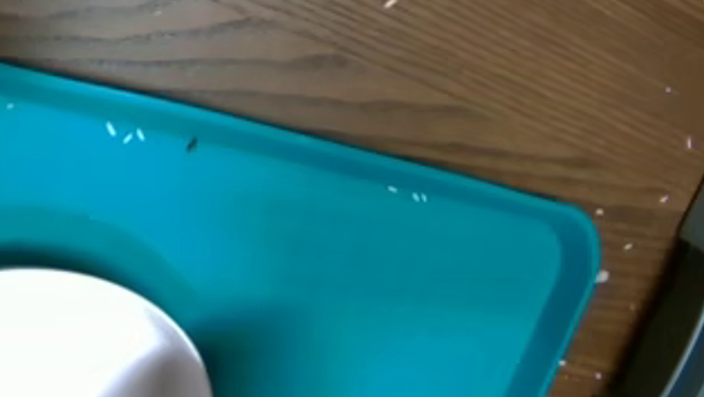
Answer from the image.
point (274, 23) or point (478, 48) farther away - Point (478, 48)
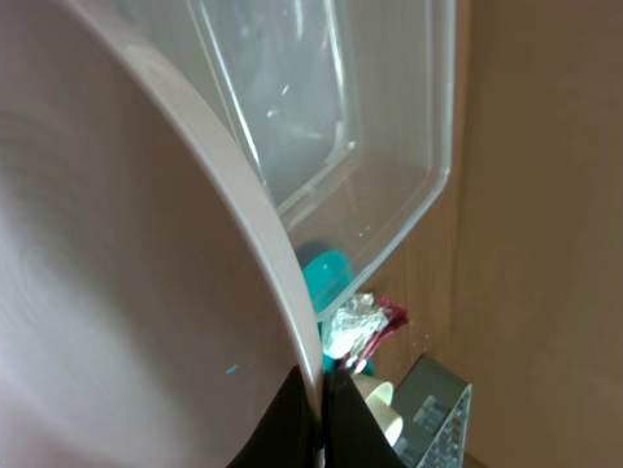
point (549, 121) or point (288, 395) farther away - Point (549, 121)
